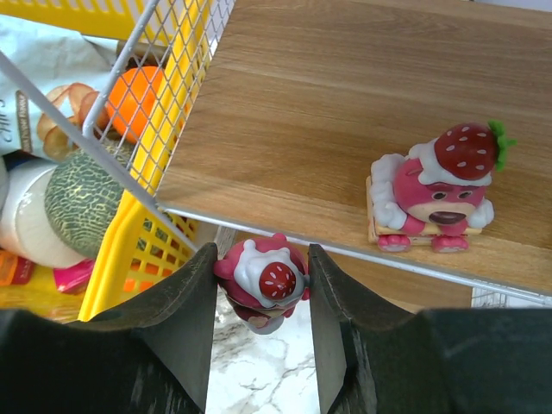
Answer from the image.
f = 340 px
Please report the distance between the lens and the spot at <138, 286>. I need it in cm.
Answer:
roughly 26.6 cm
Let me know the depth of the spot at <241, 40>. I need it in cm.
Answer:
roughly 22.6 cm
What's the camera depth reading for the spot at <115, 67> in cm?
Answer:
roughly 13.7 cm
how far between the spot at <504, 301> and the spot at <181, 314>
I need it in cm.
Answer:
roughly 42.6 cm
I want to know how far the spot at <504, 301> is from the camera. I need it in cm.
Answer:
roughly 39.0 cm
Estimate the camera's range to the spot at <181, 314>. I need it in cm.
Answer:
roughly 8.9 cm
The spot at <242, 260> or the spot at <359, 250>, farther from camera?
Answer:
the spot at <359, 250>
Please give distance of the spot at <359, 250> from the spot at <241, 40>. I need it in cm.
Answer:
roughly 15.8 cm
